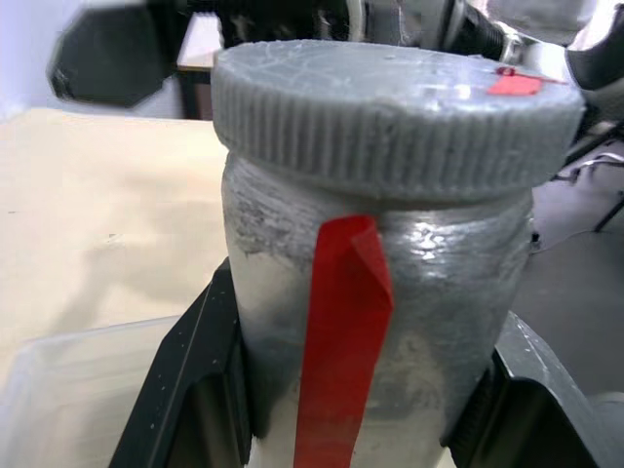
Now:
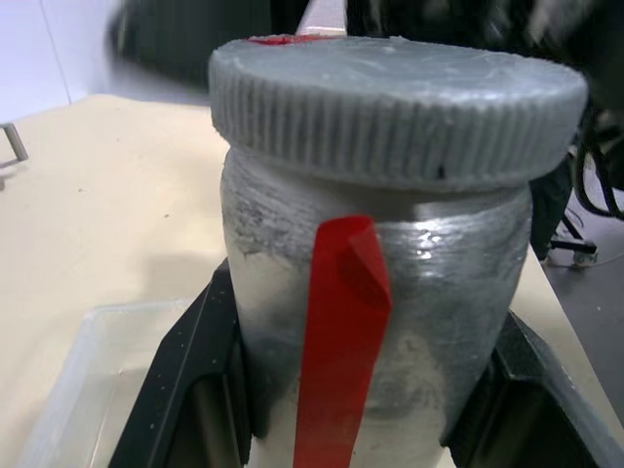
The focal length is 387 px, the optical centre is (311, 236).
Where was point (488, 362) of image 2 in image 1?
on the gripper
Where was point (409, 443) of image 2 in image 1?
on the gripper
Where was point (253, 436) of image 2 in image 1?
on the gripper
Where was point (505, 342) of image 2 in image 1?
on the gripper
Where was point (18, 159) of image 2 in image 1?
out of view
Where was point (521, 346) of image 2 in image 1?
on the gripper
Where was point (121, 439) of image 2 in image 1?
on the gripper
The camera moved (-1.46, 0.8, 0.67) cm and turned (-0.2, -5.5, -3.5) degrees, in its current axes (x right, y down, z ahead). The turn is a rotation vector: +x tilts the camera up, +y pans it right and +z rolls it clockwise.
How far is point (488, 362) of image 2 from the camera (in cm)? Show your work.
Match in image 1: it moves with the camera, so can't triangulate
Depth ≈ 6.2 cm
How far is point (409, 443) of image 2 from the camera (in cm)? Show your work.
Match in image 1: it moves with the camera, so can't triangulate
Depth ≈ 6.3 cm
